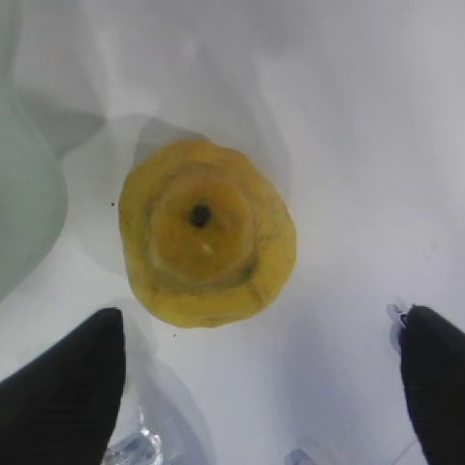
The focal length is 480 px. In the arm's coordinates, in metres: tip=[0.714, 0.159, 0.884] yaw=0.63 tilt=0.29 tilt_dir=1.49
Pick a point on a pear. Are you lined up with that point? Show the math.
Pear: pixel (207, 233)
Where the gripper would land: (238, 291)
Gap right in the image ≈ -0.012 m
Gap up in the image ≈ 0.025 m
Image right, in the arm's axes = (cos(yaw), sin(yaw)) = (cos(0.63), sin(0.63)) = (0.808, 0.589)
Image up, in the arm's axes = (-sin(yaw), cos(yaw)) = (-0.589, 0.808)
Move = gap right × image right + gap up × image up = -0.012 × (0.808, 0.589) + 0.025 × (-0.589, 0.808) = (-0.024, 0.013) m
Goal = tip + move = (0.714, 0.159) + (-0.024, 0.013) = (0.690, 0.172) m
Distance to move = √((-0.024)² + 0.013²) = 0.027 m
Lined up (within 0.02 m)? 0.027 ≥ 0.02, so no
